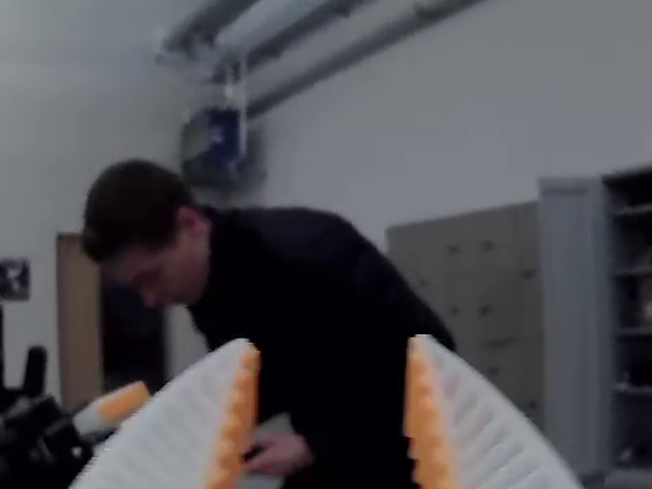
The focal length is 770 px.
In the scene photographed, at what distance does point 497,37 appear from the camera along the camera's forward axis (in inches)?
203.25

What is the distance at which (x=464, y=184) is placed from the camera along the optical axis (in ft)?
18.153

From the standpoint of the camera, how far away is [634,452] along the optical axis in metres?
4.422

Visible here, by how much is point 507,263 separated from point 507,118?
1011 millimetres

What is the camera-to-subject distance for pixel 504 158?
5.197 m

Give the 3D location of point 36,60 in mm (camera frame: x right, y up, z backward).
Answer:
(-2735, 1737, -6587)

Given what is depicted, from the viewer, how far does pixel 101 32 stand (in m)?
7.077

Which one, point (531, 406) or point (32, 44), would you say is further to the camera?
point (32, 44)

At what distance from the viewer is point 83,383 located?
23.639 feet

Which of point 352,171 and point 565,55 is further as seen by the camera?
point 352,171

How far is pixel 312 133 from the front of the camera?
23.435 feet

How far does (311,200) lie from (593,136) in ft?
10.620

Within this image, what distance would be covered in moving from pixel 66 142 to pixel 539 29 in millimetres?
4419

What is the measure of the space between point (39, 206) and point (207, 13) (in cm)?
249.5

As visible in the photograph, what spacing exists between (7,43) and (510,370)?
205.30 inches

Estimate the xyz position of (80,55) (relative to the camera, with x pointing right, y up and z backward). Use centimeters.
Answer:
(-238.8, 183.3, -692.8)

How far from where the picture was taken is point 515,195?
5130 millimetres

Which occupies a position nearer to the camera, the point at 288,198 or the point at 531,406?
the point at 531,406

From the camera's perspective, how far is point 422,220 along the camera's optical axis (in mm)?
5949

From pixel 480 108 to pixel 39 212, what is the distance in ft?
13.233

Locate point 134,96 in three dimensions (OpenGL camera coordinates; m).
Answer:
(-1.915, 1.485, -7.358)
